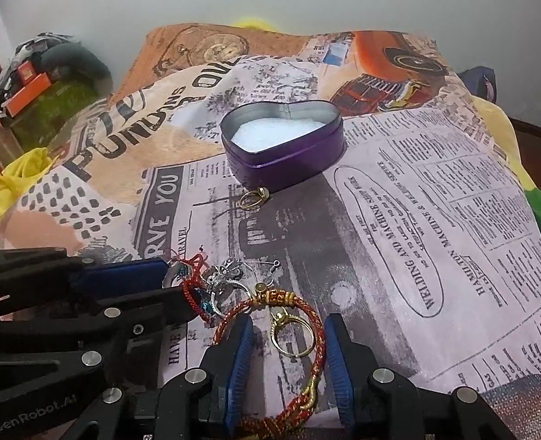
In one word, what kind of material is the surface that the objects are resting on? Fabric
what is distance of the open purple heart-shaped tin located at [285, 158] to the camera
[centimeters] about 18.7 cm
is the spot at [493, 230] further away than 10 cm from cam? yes
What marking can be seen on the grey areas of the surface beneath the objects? The grey areas are printed with rows of small, text-like marks.
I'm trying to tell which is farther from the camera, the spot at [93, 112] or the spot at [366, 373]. the spot at [93, 112]
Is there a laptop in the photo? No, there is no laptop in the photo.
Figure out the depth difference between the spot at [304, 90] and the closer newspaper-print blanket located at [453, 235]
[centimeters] about 15.7 cm
